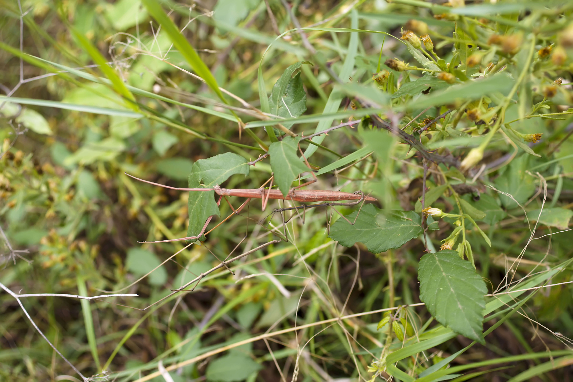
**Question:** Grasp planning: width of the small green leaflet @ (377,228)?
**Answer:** Approx. 2.7 centimetres.

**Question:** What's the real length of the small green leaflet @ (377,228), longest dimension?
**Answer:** Approx. 5.2 centimetres.

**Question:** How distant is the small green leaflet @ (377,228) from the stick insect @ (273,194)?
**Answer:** Approx. 6.8 centimetres.

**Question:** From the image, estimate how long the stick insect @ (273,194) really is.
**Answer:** Approx. 15.2 centimetres.

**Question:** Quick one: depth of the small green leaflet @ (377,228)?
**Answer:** Approx. 22.0 centimetres.

